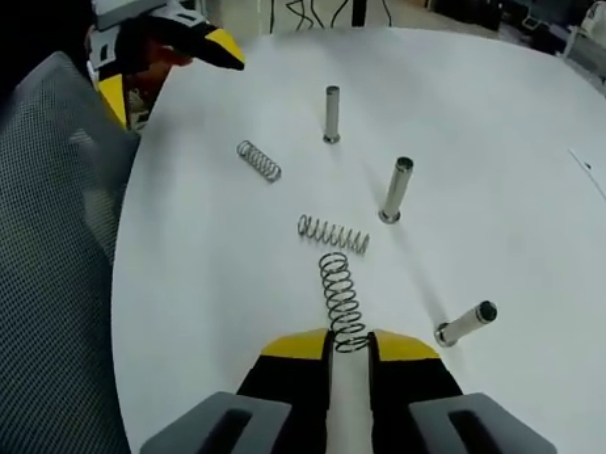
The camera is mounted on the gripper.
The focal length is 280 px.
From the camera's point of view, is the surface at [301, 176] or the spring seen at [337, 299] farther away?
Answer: I think the surface at [301, 176].
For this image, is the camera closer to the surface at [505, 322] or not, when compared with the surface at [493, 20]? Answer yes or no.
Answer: yes
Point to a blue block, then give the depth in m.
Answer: I'd need a view that shows the blue block, and this one doesn't.
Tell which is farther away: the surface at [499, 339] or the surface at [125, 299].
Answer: The surface at [125, 299], it's more distant.
